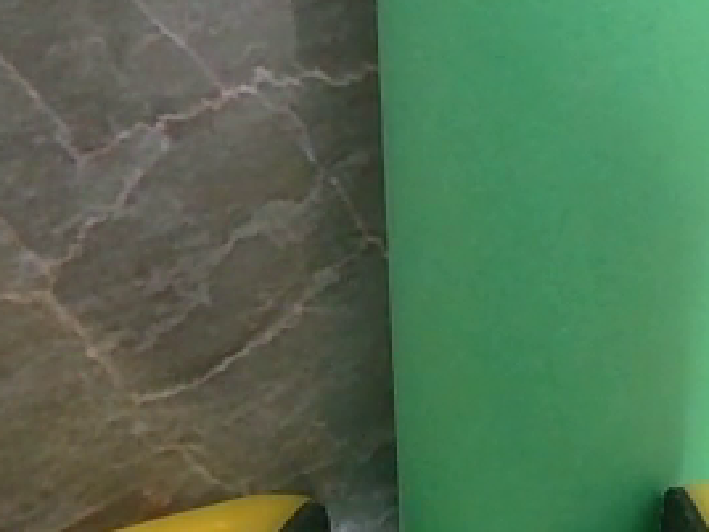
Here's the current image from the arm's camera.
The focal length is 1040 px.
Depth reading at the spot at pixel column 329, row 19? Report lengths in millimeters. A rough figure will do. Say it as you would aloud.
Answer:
Seventy-nine millimetres
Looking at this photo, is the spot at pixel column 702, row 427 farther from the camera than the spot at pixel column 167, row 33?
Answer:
Yep
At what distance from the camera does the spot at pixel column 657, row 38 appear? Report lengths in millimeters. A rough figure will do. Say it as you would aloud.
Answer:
Eighty-two millimetres
